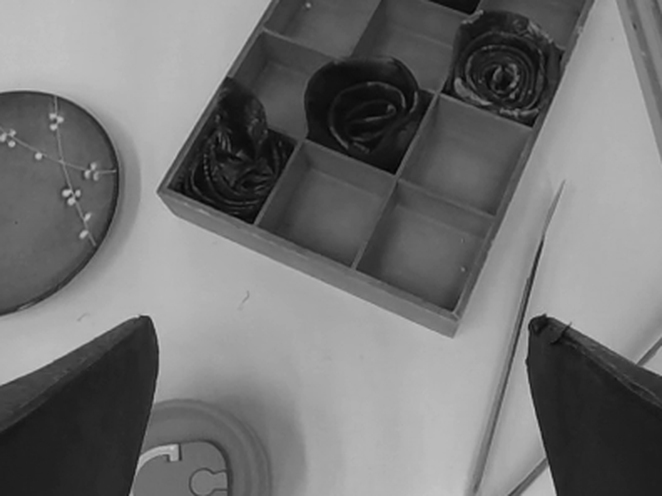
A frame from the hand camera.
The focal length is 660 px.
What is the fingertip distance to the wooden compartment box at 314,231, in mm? 400 millimeters.
